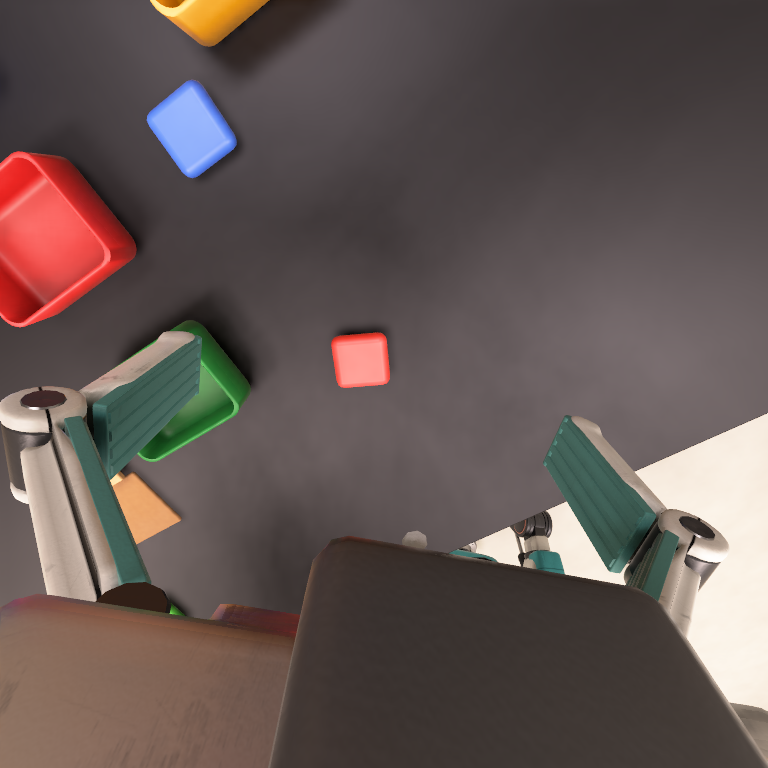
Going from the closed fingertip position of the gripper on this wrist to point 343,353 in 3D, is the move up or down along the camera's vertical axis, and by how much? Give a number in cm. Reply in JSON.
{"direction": "up", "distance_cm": 2.9}

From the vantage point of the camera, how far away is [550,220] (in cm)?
27.9

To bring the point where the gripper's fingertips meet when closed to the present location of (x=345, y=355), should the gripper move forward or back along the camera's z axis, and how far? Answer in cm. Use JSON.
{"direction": "forward", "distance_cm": 13.2}

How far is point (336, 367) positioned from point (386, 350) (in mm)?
38

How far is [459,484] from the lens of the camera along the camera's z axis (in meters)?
0.365

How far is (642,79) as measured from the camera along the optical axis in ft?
0.812

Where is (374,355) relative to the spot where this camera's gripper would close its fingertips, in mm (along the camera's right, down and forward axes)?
(-7, -28, 132)

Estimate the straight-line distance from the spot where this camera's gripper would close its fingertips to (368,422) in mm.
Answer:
170

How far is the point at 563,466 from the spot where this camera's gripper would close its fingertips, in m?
0.074

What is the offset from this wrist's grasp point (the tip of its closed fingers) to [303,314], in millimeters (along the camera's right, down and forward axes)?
(-57, -57, 132)

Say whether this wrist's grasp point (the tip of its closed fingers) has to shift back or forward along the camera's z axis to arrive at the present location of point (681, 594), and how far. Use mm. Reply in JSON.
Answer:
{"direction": "back", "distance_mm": 69}

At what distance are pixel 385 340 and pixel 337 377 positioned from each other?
4.5cm

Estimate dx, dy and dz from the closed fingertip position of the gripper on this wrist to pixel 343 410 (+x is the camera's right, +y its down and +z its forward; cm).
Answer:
(-3.2, 1.3, 16.4)

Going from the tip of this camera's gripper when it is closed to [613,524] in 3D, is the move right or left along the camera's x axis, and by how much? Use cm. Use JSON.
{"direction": "right", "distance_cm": 7.2}

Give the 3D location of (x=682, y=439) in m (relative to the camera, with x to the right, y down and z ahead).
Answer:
(0.241, 0.045, 0.346)

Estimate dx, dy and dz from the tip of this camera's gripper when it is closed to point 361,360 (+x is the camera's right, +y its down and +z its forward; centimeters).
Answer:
(-1.6, -2.4, 13.4)

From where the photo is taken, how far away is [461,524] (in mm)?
382

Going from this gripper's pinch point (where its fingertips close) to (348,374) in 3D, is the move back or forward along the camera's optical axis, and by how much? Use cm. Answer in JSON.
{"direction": "forward", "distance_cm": 13.8}

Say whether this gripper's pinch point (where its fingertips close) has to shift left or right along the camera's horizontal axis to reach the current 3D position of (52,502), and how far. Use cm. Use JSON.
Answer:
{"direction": "left", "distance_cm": 6.6}

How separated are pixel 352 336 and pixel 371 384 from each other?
0.038 meters
